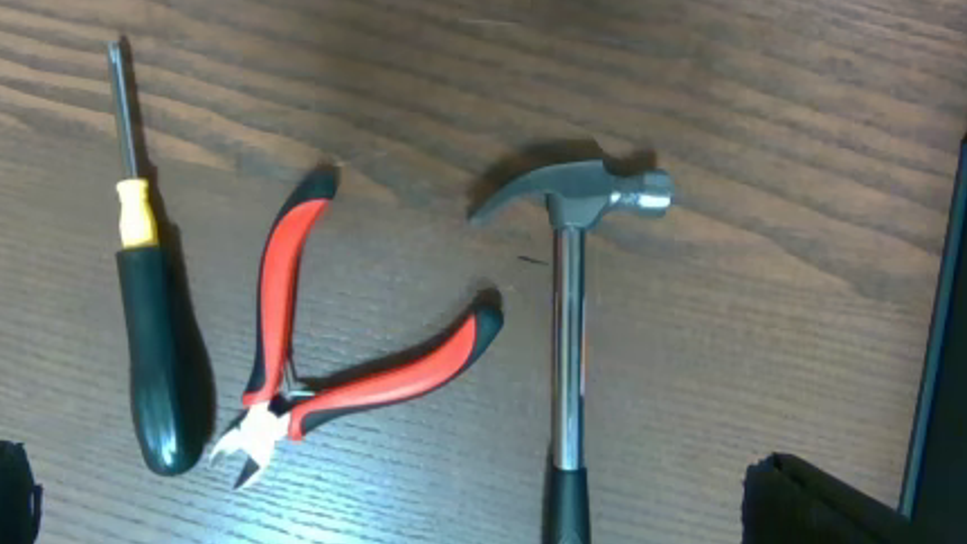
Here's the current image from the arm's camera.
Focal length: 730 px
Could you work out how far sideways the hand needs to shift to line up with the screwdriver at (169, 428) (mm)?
left by 72
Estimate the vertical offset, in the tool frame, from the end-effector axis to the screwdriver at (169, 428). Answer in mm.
down by 90
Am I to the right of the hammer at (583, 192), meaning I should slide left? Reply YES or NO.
NO
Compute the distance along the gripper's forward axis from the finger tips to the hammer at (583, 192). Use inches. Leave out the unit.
6.1
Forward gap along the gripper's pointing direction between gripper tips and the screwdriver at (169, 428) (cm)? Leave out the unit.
11.4
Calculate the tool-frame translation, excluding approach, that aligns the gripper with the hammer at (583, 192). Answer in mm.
right by 64 and down by 24
